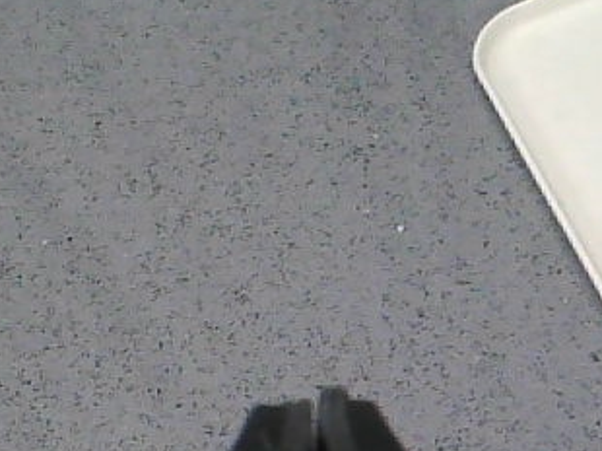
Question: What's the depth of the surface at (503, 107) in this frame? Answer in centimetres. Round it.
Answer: The camera is 46 cm from the surface at (503, 107).

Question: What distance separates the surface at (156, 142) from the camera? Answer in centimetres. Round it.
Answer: I'd estimate 53 cm.

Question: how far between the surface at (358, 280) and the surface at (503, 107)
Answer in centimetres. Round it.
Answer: Approximately 11 cm.

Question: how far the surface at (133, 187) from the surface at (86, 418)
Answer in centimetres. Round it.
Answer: Straight line: 13 cm.

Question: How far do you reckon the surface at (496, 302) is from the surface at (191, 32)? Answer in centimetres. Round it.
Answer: 26 cm

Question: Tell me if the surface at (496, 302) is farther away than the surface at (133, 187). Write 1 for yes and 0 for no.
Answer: 0

